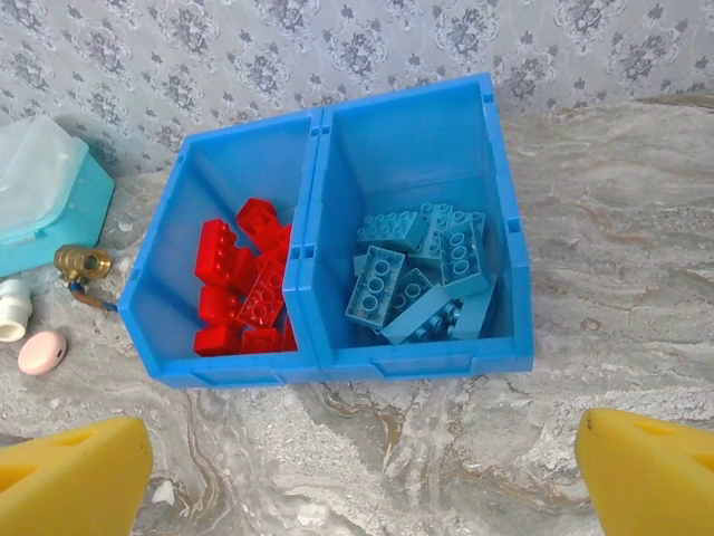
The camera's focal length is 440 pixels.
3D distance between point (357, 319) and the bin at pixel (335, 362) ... 1.7 inches.
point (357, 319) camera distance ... 13.8 inches.
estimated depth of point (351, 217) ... 16.4 inches.
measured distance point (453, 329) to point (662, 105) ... 13.6 inches.
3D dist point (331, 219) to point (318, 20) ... 9.3 inches.
